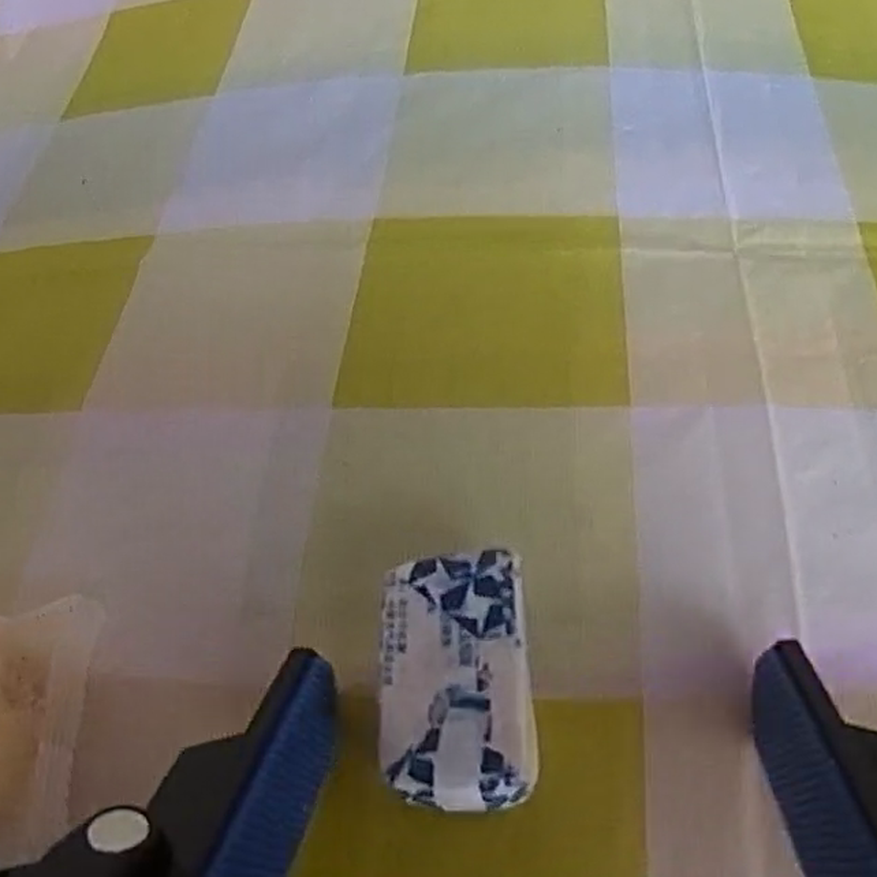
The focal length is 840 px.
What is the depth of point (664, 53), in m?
0.214
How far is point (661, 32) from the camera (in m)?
0.217
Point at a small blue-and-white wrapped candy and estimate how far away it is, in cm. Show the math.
Location: (459, 686)
Edge pixels: (379, 690), (530, 676)
Apparent size = sqrt((530 - 379)**2 + (690 - 676)**2) = 152 px
Real size ~ 2.1 cm
Depth = focal length * real size / apparent size = 840 * 2.1 / 152 = 11.6 cm
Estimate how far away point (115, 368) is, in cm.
16.5
